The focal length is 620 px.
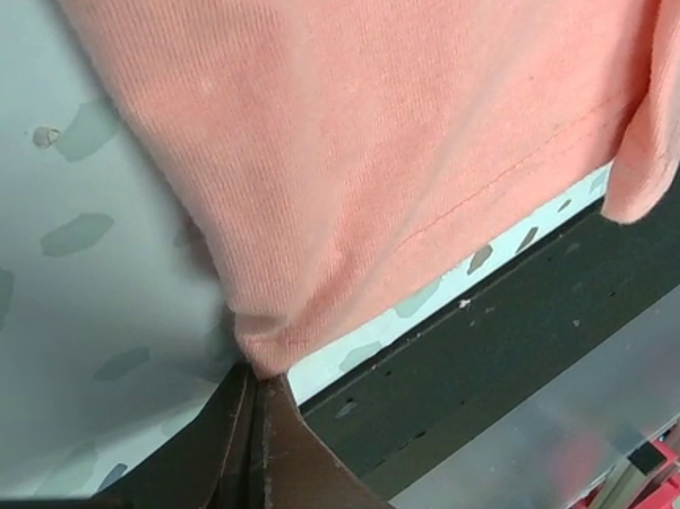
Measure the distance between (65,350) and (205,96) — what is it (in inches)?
2.20

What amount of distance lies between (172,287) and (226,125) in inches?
1.55

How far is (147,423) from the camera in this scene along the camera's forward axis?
0.451ft

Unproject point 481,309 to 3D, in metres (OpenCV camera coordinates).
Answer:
(0.045, 0.018, 0.199)

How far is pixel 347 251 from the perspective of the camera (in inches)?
4.81

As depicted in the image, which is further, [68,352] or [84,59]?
[68,352]

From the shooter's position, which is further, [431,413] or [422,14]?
[431,413]

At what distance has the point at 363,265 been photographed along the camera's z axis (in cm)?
12.6

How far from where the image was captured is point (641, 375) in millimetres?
400

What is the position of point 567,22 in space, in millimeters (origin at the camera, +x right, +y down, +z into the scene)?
(46, -47, 131)

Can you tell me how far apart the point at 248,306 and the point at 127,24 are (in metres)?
0.056

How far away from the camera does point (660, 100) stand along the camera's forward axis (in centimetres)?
15.9

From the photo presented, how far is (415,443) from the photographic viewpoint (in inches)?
9.42

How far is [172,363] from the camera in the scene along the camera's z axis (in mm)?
129

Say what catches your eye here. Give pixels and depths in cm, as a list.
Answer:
- pink shirt (390,95): 10.8 cm

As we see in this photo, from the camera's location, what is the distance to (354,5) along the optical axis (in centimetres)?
9.3

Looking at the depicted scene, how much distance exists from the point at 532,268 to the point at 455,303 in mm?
32

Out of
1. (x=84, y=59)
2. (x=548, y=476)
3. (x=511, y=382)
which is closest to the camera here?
(x=84, y=59)
